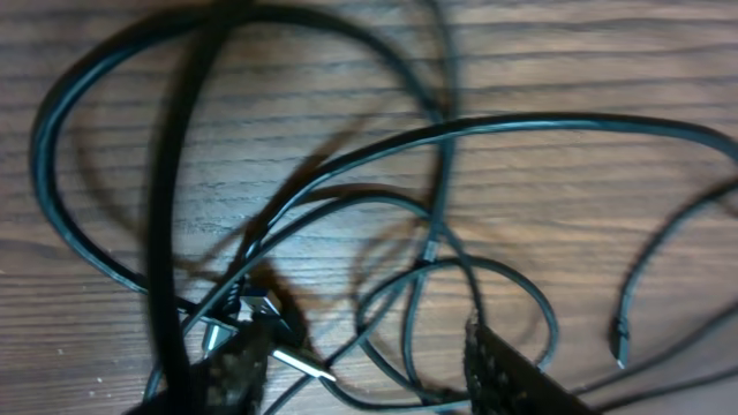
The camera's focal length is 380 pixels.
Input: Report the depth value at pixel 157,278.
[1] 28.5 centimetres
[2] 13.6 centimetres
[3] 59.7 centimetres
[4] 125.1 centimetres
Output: [2]
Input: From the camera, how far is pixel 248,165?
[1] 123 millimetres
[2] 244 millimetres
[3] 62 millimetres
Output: [1]
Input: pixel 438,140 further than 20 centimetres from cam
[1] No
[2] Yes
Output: [1]
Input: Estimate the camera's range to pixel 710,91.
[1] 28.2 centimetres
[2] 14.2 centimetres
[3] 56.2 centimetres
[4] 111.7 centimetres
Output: [2]
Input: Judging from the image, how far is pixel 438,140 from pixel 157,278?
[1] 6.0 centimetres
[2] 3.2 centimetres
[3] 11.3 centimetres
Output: [3]
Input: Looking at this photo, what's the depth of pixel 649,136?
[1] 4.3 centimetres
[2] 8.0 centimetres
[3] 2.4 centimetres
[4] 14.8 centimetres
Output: [4]
